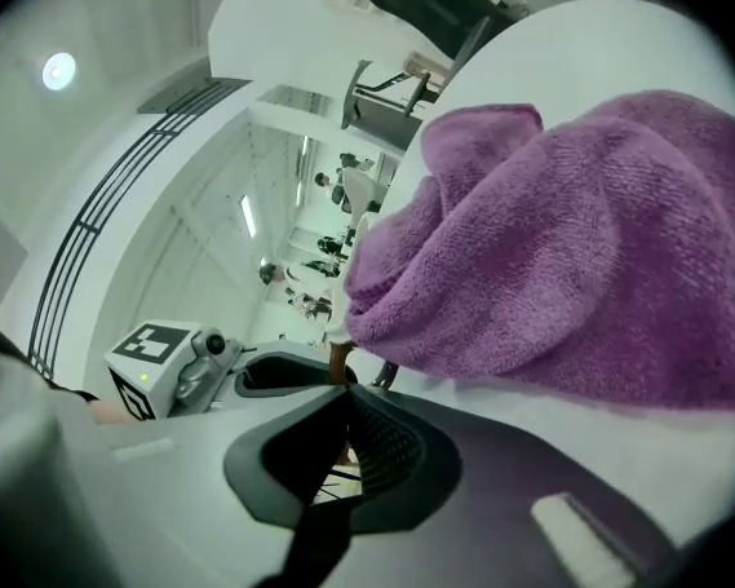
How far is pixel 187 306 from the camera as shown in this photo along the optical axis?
7.939 ft

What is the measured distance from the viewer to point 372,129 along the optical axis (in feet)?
5.44

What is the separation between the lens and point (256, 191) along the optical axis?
3534 mm

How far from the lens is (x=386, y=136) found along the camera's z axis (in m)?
1.70

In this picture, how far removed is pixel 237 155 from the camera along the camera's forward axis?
2367 mm

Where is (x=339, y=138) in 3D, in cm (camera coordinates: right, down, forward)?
(-33.4, -202.2, 213.4)

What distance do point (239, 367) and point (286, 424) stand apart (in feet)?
0.34

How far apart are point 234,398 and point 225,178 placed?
361.9 centimetres

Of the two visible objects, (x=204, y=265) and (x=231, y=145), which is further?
(x=204, y=265)

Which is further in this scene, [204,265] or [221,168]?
[204,265]

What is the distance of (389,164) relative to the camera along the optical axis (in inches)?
93.30

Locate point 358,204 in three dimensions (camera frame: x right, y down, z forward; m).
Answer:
(-0.050, -0.550, 1.143)

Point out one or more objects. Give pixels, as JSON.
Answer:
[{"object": "cloth", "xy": [557, 266]}]

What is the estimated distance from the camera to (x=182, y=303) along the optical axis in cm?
227.0

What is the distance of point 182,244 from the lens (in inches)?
76.67

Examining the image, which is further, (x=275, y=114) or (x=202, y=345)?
(x=275, y=114)

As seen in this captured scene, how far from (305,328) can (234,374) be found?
5594 millimetres

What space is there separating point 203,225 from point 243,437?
3.04 meters
